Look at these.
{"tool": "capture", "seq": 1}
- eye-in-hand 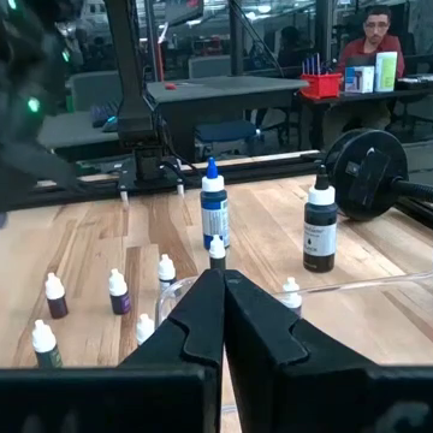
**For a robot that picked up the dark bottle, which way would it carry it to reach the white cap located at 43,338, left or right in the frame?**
Left

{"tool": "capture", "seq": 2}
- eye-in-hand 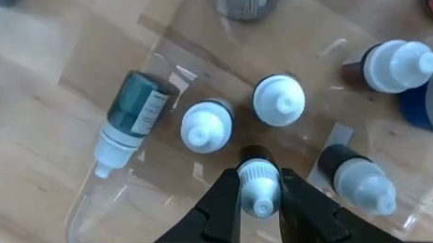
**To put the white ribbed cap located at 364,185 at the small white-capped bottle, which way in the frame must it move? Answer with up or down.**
Up

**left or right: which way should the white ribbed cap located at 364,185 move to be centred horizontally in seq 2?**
Left

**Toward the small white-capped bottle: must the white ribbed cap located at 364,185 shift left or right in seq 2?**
Left

